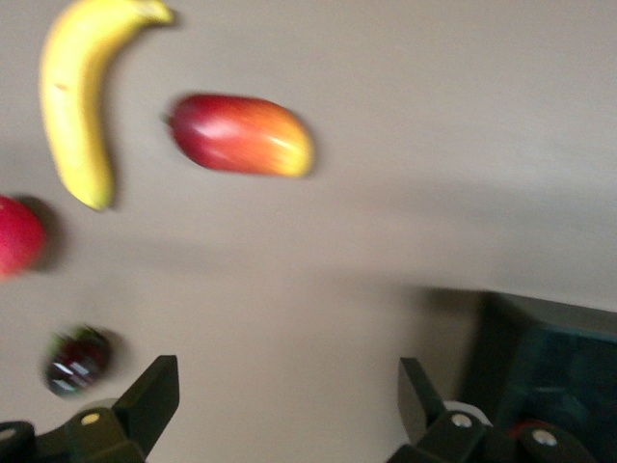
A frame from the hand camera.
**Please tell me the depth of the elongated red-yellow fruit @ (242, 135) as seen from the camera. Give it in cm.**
29.3 centimetres

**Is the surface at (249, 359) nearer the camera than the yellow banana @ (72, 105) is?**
nope

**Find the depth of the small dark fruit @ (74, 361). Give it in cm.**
35.0 centimetres

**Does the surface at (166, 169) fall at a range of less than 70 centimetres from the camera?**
yep

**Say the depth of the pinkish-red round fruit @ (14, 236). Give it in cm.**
32.6 centimetres

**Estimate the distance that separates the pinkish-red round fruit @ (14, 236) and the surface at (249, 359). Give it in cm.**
24.2 centimetres

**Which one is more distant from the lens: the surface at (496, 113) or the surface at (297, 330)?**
the surface at (297, 330)

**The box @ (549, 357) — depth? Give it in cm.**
36.8 centimetres

